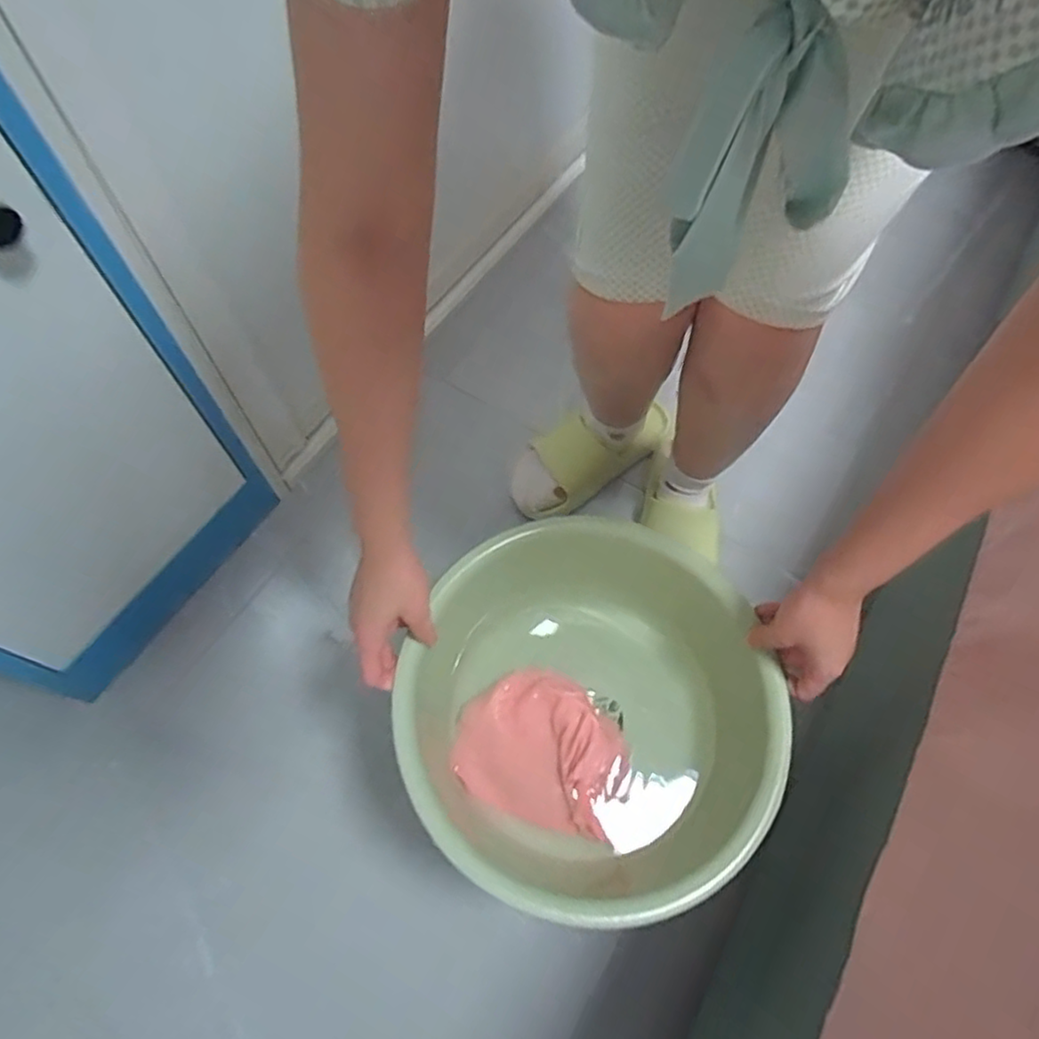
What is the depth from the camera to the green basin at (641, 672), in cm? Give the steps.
Opposite edges: (591, 516), (591, 927)
True size parallel to the image plane: about 35.7 cm
Size in the image = 927 - 516 = 411 px
Focal length: about 660 px
Depth = focal length * true size / size in the image = 660 * 35.7 / 411 = 57.3 cm
